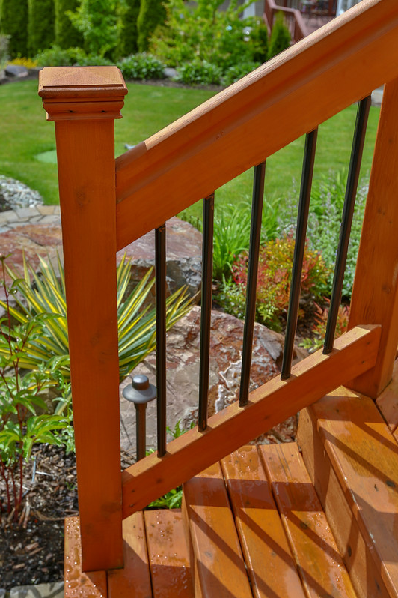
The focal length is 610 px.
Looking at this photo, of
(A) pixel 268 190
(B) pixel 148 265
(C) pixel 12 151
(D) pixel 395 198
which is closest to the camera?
(D) pixel 395 198

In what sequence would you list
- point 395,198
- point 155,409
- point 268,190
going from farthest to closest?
point 268,190, point 155,409, point 395,198

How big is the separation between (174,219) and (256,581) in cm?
323

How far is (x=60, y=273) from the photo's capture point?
2984 mm

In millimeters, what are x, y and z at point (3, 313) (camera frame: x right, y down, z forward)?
(-1015, 76, 3140)

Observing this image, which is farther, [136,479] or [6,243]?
[6,243]

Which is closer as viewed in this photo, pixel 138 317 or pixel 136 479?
pixel 136 479

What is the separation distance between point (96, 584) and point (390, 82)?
139 cm

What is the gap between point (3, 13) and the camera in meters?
12.5

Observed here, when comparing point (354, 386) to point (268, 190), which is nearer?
point (354, 386)

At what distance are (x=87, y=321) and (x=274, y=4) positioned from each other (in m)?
15.9

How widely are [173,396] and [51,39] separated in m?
11.8

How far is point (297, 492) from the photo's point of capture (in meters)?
1.69

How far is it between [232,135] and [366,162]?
5.74 m

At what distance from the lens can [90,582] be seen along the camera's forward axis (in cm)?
155

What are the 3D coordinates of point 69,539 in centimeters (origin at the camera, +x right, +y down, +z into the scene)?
(-35, 65, 166)

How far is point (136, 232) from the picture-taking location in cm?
115

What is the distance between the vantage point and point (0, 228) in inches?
174

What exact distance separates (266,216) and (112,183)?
334cm

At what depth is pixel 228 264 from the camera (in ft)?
12.6

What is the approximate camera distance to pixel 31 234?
4.11 meters

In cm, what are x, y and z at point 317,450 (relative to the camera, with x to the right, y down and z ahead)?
(32, 41, 167)

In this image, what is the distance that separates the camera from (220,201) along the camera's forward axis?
5.35 meters
